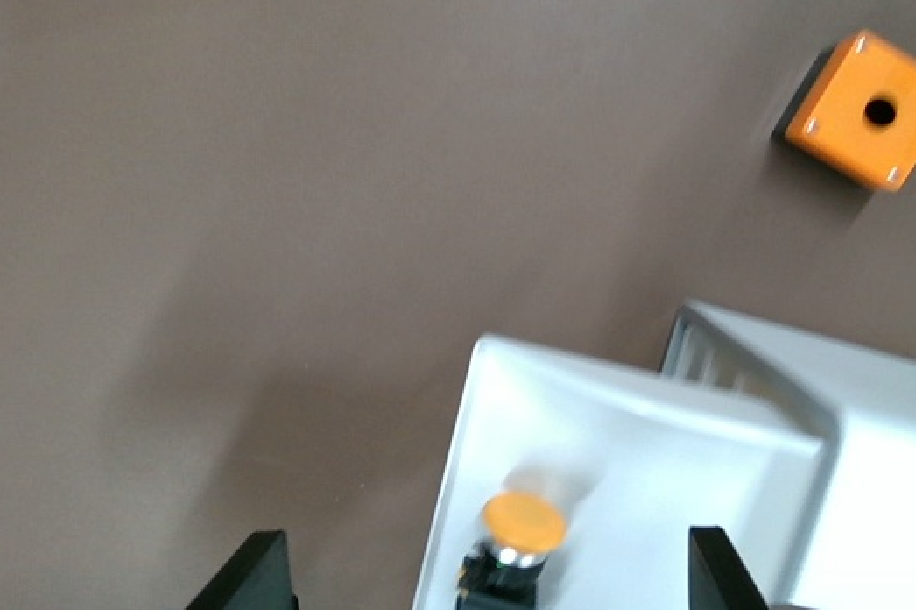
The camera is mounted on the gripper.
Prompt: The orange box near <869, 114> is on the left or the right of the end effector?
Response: right

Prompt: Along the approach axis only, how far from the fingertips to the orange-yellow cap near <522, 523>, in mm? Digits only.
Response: 130

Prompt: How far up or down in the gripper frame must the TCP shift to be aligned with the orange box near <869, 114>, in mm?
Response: 143 up

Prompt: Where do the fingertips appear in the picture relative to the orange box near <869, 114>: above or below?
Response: below

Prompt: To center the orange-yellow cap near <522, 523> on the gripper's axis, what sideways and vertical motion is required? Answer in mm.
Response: 7 to the right, then 57 down

